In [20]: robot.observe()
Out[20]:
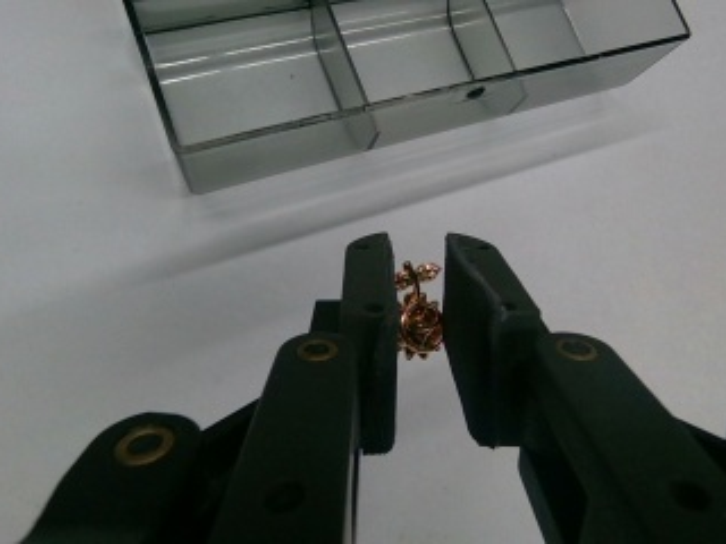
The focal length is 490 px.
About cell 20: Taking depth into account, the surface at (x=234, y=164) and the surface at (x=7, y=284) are 8 cm apart.
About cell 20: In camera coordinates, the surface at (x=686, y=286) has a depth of 20 cm.
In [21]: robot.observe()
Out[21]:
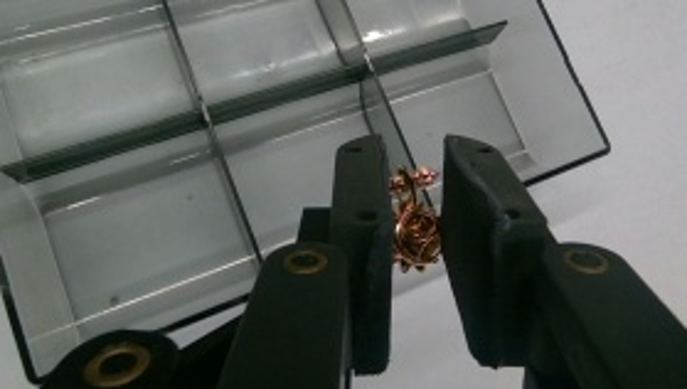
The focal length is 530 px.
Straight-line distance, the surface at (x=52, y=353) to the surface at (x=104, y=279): 3 cm.
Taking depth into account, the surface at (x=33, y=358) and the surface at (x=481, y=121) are 17 cm apart.
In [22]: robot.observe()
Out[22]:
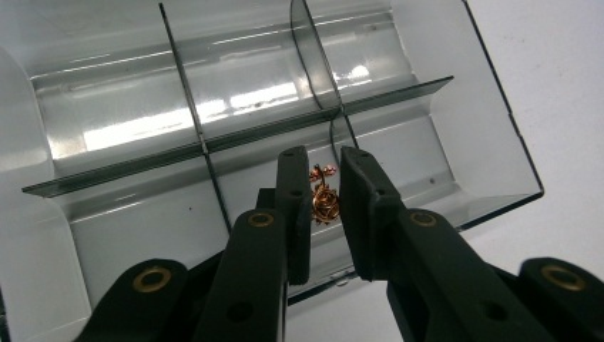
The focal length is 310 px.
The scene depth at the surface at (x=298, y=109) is 15 cm.
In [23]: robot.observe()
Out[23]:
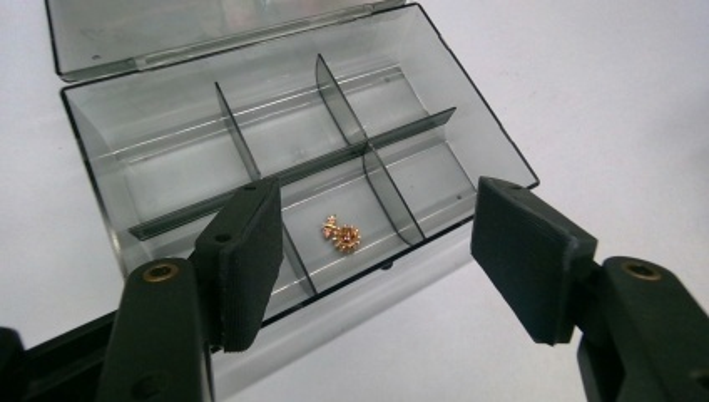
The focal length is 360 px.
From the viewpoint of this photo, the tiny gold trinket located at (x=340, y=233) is 19 cm away.
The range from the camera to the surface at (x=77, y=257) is 17 cm.
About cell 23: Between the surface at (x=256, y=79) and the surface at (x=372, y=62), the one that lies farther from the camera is the surface at (x=372, y=62).
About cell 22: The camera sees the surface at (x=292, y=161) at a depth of 10 cm.
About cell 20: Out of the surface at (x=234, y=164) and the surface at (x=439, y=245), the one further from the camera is the surface at (x=439, y=245).
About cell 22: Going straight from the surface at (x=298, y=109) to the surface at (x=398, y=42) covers 7 cm.
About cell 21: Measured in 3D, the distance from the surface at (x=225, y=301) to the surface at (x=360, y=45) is 10 cm.
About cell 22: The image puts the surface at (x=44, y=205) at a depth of 12 cm.
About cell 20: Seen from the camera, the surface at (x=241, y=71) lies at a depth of 18 cm.
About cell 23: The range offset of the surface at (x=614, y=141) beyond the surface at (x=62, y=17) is 8 cm.
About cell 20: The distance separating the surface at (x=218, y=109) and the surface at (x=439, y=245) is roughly 9 cm.
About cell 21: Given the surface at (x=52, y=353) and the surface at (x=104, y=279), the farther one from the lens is the surface at (x=104, y=279).
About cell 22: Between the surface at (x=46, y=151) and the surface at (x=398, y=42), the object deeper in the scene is the surface at (x=398, y=42).
